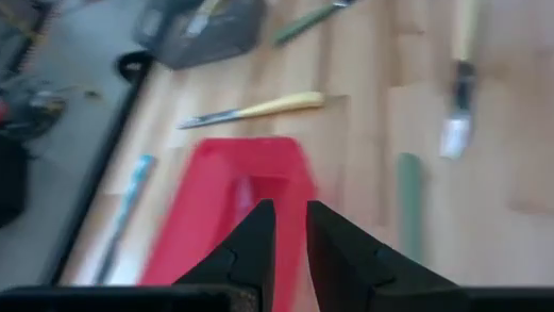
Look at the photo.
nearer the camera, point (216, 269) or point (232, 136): Point (216, 269).
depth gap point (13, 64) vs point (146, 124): 291.2 centimeters.
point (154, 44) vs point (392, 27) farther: Point (154, 44).
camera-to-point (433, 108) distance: 34.1 centimeters.
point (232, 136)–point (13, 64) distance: 415.7 centimeters.
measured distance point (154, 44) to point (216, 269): 54.3 centimeters.
